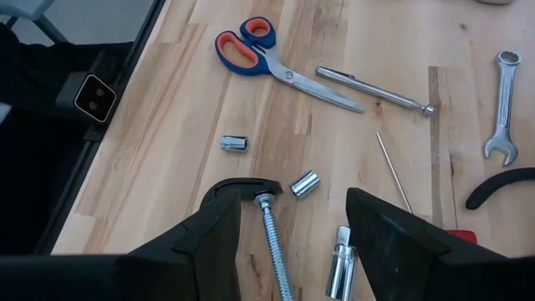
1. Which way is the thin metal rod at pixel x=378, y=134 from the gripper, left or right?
I'd say right.
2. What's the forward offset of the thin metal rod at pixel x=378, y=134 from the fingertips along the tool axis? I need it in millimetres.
Around 166 millimetres to go.
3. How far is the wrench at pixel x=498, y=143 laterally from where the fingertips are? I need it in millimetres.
It comes to 203 millimetres to the right.
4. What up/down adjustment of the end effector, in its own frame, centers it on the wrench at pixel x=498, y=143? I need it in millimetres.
You'd move 24 millimetres down.
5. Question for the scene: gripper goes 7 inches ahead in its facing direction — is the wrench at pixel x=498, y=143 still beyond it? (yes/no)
No.
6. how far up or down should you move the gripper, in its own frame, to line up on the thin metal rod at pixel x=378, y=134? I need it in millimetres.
Move the gripper 23 millimetres down.
